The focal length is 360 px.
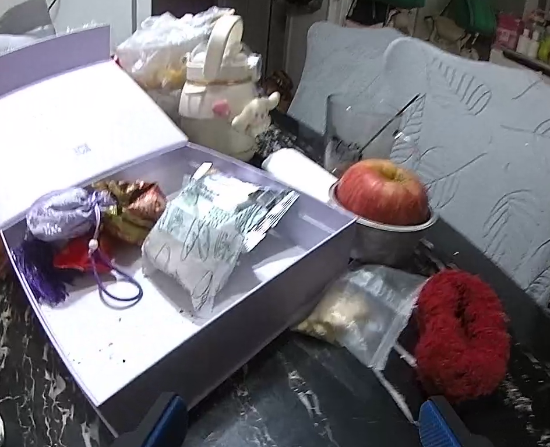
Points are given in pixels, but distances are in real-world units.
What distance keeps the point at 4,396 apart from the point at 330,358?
0.244 meters

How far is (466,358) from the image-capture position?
7.05 inches

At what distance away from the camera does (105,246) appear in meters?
0.291

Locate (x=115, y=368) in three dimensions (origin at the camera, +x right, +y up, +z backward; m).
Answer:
(-0.109, -0.091, -0.208)

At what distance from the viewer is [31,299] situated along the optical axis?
0.185m

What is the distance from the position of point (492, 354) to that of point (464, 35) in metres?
2.588

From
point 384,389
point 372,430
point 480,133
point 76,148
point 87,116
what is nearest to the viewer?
point 372,430

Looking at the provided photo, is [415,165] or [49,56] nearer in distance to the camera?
[49,56]

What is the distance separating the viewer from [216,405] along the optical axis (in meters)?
0.196

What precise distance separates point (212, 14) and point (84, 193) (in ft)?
1.211

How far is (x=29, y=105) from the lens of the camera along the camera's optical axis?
1.127ft

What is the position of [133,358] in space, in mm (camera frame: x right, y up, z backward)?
(-98, -87, -217)

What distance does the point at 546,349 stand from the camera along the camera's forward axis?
0.775 feet

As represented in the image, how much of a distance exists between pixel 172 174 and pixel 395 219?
24.4cm

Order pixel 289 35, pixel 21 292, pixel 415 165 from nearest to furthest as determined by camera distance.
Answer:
pixel 21 292 < pixel 415 165 < pixel 289 35

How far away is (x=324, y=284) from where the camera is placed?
0.266 meters

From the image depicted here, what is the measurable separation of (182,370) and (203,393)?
3.5 cm

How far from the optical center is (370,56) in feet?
2.697

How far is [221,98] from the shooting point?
39.0cm

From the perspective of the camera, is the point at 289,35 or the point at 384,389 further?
the point at 289,35

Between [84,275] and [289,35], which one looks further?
[289,35]

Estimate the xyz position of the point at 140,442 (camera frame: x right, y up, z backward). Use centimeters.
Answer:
(-3.7, -5.5, -7.6)

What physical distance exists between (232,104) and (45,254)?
253 millimetres
